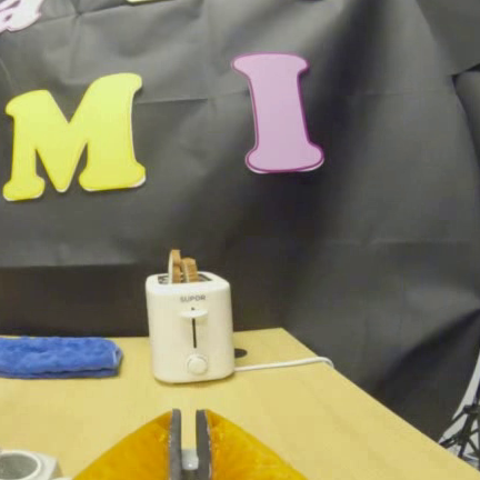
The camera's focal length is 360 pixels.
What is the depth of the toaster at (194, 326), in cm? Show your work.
Real size: about 12.3 cm
Opposite edges: (149, 330), (232, 324)
Size in the image = sqrt((232 - 149)^2 + (330 - 324)^2) = 83 px
Depth = focal length * real size / size in the image = 360 * 12.3 / 83 = 53.3 cm
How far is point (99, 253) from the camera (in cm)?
73.2
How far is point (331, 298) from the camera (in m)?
0.720
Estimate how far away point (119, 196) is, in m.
0.740
